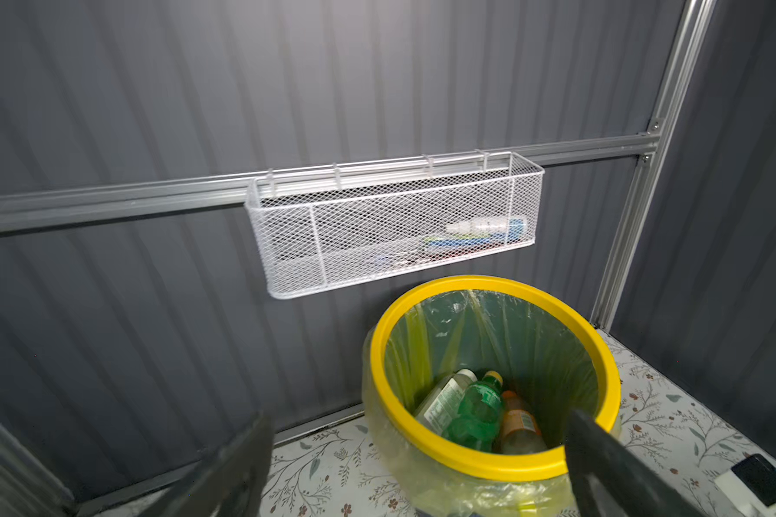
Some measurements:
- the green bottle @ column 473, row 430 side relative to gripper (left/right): right
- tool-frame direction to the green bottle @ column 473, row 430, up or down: down
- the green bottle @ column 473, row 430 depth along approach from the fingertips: 20.2cm
